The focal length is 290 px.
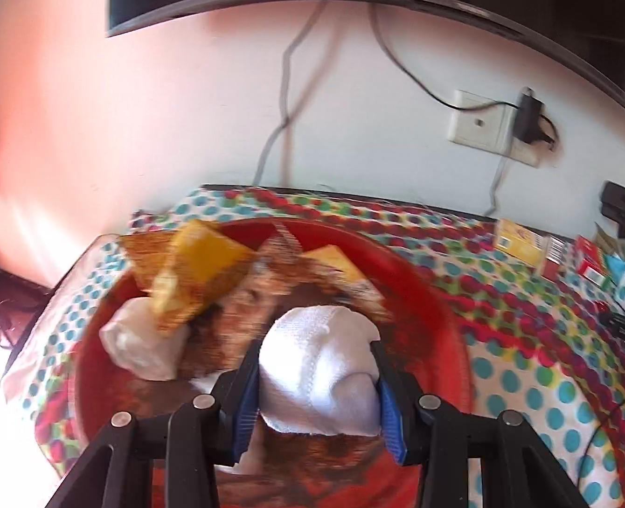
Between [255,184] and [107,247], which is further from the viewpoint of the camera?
[107,247]

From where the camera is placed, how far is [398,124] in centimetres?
38.5

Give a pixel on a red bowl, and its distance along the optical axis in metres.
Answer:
(441, 344), 0.219 metres

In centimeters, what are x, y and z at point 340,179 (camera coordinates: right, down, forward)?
(4.5, -12.2, 45.8)

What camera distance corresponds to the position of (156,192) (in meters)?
0.519

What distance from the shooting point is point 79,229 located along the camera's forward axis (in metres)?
0.624

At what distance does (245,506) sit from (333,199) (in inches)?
15.98

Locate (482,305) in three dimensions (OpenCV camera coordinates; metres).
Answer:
(0.190, 0.055, 0.276)

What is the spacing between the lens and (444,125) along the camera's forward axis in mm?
369

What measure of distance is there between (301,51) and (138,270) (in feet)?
1.164

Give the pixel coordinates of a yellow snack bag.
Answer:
(200, 270)

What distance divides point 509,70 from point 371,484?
522mm

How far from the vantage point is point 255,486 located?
142 mm

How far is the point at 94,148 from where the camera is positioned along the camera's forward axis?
466 mm

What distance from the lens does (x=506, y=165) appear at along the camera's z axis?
14.97 inches

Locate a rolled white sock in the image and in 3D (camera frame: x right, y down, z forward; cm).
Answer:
(321, 368), at (0.3, 3.7, 8.8)

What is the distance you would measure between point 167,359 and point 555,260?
1.503ft

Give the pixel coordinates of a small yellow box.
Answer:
(334,260)

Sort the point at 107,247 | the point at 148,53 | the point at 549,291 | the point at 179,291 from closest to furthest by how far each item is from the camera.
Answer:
1. the point at 179,291
2. the point at 549,291
3. the point at 148,53
4. the point at 107,247

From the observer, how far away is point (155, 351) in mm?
184

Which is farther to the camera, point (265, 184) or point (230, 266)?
point (265, 184)
